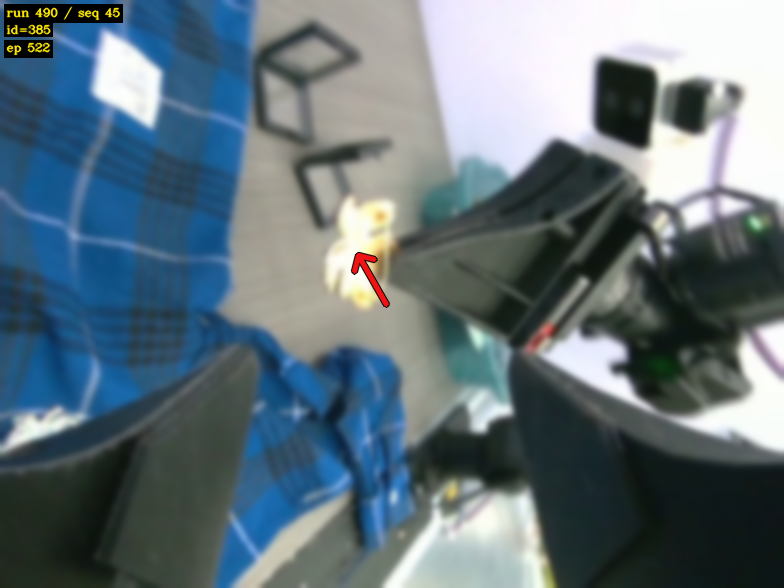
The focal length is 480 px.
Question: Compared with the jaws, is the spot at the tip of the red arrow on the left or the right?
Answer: left

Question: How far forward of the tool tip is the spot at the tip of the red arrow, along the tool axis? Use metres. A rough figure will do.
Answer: approx. 0.06m

